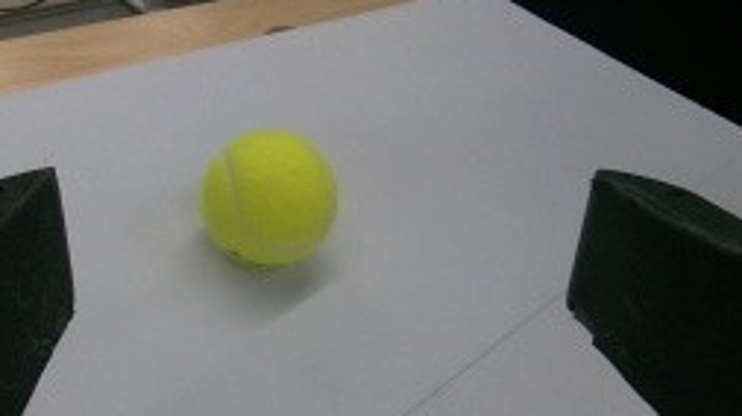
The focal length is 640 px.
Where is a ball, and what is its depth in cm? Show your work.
Position in the image: (271, 197)
Endpoints: (200, 197), (338, 197)
Size in pixels = 338 - 200 = 138 px
Actual size ≈ 6.4 cm
Distance from the camera = focal length * actual size / size in pixels = 640 * 6.4 / 138 = 29.7 cm
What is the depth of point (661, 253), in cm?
8.2
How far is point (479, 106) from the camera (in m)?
0.485
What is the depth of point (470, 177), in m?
0.415
